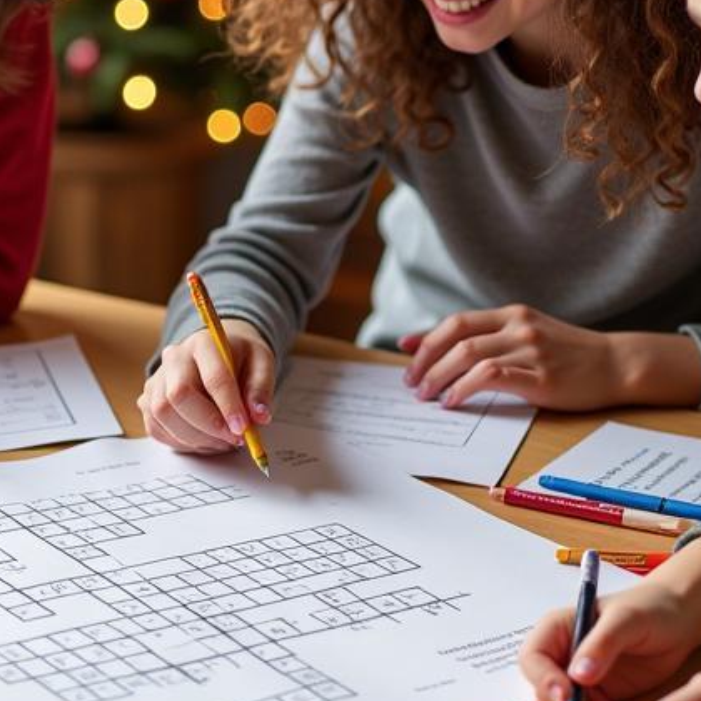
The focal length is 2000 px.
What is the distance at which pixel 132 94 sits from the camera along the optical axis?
10.7 ft

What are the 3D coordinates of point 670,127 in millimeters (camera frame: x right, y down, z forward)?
(263, -184, 1664)

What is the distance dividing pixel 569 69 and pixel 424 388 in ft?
1.14

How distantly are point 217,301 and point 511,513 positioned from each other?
380mm

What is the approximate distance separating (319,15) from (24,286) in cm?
36

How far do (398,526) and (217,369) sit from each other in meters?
0.21

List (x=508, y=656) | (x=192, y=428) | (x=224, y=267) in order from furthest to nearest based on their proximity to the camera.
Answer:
(x=224, y=267), (x=192, y=428), (x=508, y=656)

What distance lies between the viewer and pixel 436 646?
1.18m

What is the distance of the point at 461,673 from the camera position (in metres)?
1.15

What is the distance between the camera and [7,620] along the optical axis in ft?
3.84

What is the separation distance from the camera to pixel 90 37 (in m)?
3.22

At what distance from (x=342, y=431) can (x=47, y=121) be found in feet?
1.71

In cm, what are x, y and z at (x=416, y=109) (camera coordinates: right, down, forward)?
(6, -22, 180)

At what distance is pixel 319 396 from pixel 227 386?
0.16 meters

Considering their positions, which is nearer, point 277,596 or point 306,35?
point 277,596

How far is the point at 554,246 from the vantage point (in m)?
1.86

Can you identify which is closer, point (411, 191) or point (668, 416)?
point (668, 416)

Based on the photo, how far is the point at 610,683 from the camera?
115 centimetres

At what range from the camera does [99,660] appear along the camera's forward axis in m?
1.13

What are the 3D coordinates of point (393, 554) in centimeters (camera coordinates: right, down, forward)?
(3, 13, 131)

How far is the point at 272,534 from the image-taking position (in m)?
1.32

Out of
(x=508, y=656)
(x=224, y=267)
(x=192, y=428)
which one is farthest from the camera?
(x=224, y=267)

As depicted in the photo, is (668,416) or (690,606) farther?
(668,416)
